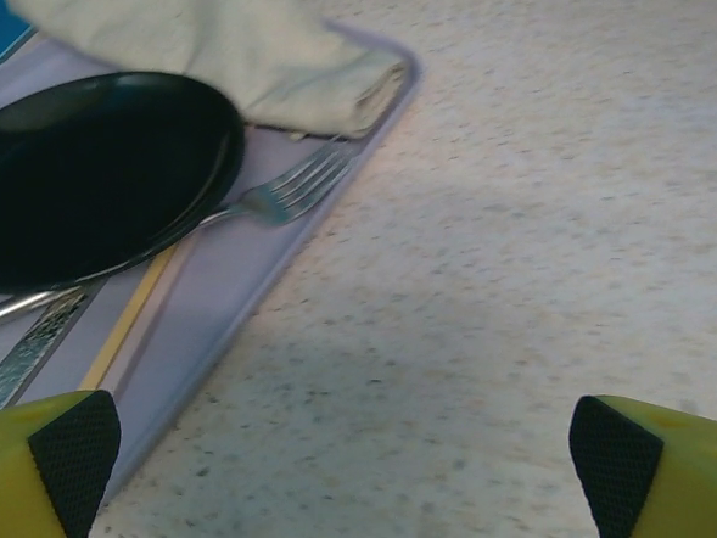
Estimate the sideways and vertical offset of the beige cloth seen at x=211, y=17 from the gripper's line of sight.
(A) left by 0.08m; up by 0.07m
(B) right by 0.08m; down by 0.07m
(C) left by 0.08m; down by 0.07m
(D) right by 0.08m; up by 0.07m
(A) left by 0.08m; up by 0.07m
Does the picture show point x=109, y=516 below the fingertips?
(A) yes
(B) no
(A) yes
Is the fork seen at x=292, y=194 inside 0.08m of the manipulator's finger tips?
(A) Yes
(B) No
(B) No
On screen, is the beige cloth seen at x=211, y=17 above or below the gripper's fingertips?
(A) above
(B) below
(A) above
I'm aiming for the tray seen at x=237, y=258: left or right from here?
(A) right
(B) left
(B) left
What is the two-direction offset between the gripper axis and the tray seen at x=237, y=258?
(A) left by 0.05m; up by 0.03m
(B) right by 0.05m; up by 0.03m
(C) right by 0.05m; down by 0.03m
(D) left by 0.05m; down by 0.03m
(D) left by 0.05m; down by 0.03m
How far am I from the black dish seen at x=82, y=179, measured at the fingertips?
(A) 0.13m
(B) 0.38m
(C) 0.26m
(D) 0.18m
(D) 0.18m
